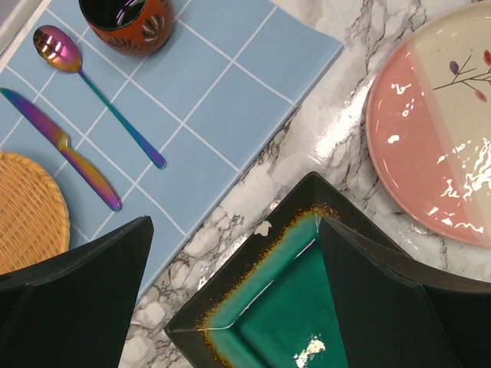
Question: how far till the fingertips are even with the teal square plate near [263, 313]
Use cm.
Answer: Around 0.7 centimeters

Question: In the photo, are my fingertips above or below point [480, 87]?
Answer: Below

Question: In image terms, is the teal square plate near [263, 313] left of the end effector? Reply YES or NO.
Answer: NO

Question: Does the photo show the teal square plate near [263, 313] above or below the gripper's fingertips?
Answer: Below

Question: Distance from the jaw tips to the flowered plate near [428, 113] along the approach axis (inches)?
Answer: Around 5.5 inches

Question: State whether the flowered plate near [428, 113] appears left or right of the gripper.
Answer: Right

